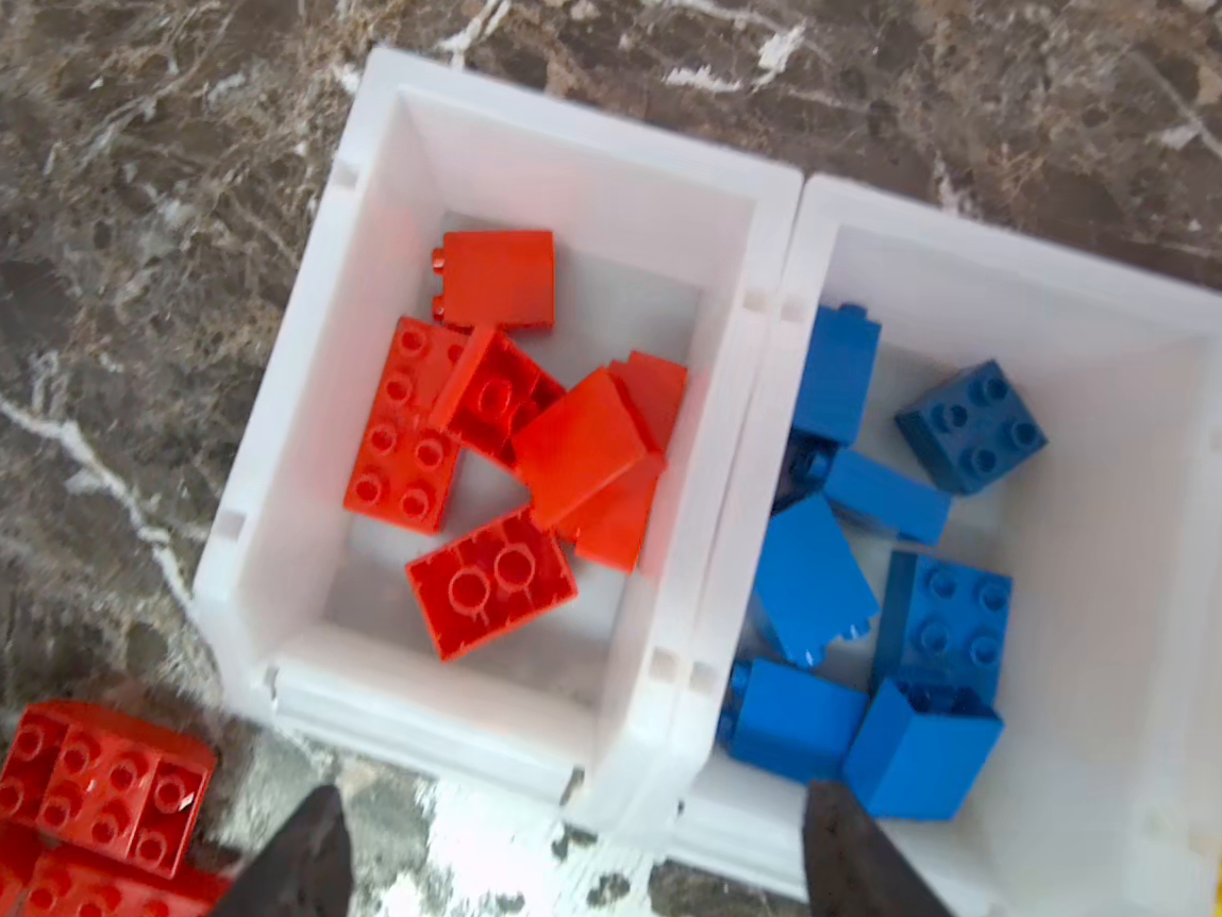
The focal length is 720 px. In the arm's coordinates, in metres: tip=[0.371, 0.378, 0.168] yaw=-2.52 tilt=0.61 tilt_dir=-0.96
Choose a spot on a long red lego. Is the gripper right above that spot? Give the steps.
Long red lego: at (104, 779)
Going straight down, the gripper lands at: (568, 642)
Gap right in the image ≈ -0.147 m
Gap up in the image ≈ -0.037 m
Image right, in the arm's axes = (cos(yaw), sin(yaw)) = (cos(-2.52), sin(-2.52)) = (-0.813, -0.582)
Image up, in the arm's axes = (-sin(yaw), cos(yaw)) = (0.582, -0.813)
Move = gap right × image right + gap up × image up = -0.147 × (-0.813, -0.582) + (-0.037) × (0.582, -0.813) = (0.098, 0.116) m
New position = tip + move = (0.371, 0.378) + (0.098, 0.116) = (0.469, 0.494) m
Length of the move = √(0.098² + 0.116²) = 0.152 m
Lined up (within 0.02 m)? 0.152 ≥ 0.02, so no
